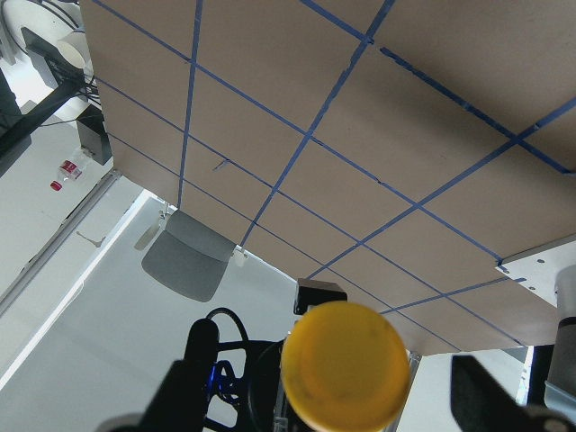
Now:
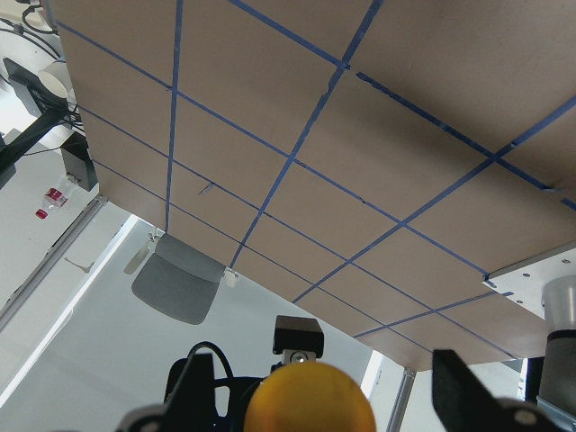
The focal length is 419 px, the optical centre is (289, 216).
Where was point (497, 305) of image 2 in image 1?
[508, 291]
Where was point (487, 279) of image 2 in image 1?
[500, 264]
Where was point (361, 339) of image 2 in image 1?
hidden
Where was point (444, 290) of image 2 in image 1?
[455, 274]
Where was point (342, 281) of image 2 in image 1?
[352, 262]
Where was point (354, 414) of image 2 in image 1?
moved
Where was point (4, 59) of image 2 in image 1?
[22, 29]
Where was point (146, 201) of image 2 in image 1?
[159, 176]
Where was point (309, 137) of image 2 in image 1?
[327, 114]
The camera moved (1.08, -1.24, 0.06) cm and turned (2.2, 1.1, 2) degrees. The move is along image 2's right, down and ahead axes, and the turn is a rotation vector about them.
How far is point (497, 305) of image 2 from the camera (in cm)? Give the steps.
Same point in image 1: (508, 291)
Lens distortion: small
Corrected for the turn = (508, 291) rotated by (-2.2, -1.1, -2) degrees = (502, 299)
Parallax in y = 299 − 305 = -6 px, too small to triangulate
Estimated depth ≈ 86.1 cm
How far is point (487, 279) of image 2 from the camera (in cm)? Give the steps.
Same point in image 1: (500, 264)
Lens distortion: small
Corrected for the turn = (500, 264) rotated by (-2.2, -1.1, -2) degrees = (493, 273)
Parallax in x = 493 − 487 = 6 px, too small to triangulate
Estimated depth ≈ 79.1 cm
